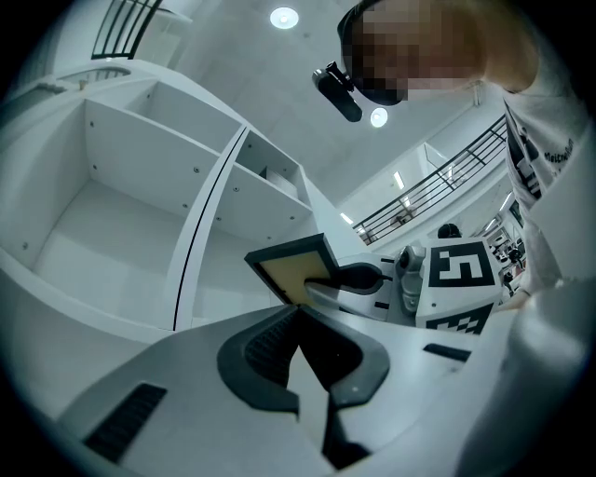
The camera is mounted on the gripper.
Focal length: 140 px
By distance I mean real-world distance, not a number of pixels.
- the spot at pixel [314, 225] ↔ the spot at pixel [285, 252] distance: 0.29 m
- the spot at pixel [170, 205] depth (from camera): 0.35 m
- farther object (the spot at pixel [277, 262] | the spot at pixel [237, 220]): the spot at pixel [237, 220]
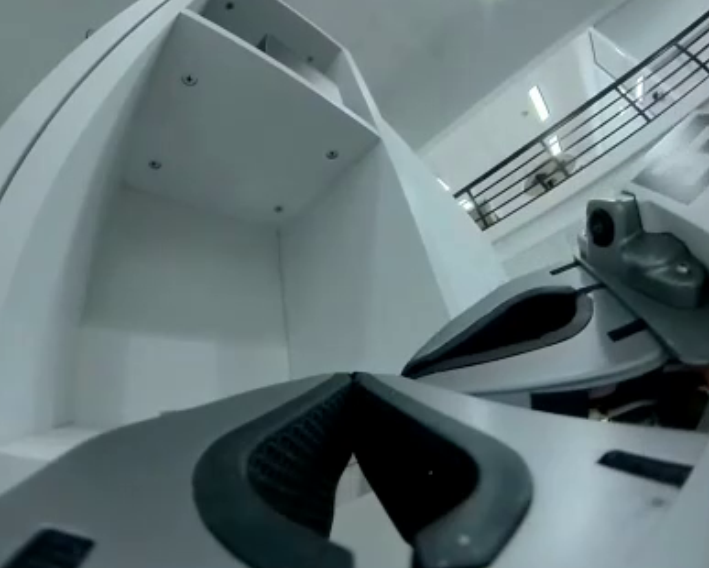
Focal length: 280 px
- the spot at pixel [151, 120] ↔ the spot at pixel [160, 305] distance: 0.22 m
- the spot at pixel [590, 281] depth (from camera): 0.10 m
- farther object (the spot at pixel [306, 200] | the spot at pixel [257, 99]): the spot at pixel [306, 200]
